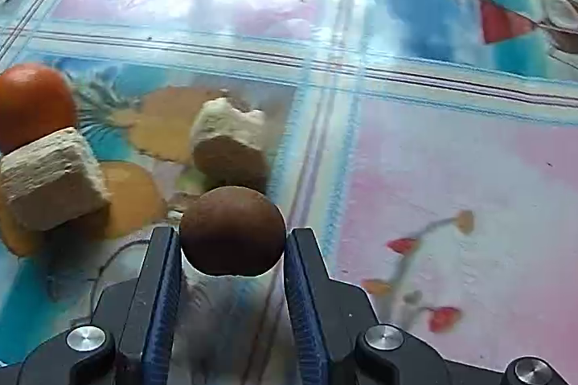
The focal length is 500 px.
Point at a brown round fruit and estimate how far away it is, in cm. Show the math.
Location: (231, 231)
Endpoints: (178, 231), (286, 231)
Apparent span = 286 - 178 = 108 px
Real span ≈ 2.6 cm
Distance from the camera = focal length × real span / apparent span = 500 × 2.6 / 108 = 12.0 cm
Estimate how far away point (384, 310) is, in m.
0.125
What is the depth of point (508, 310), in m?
0.117
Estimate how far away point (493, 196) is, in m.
0.139
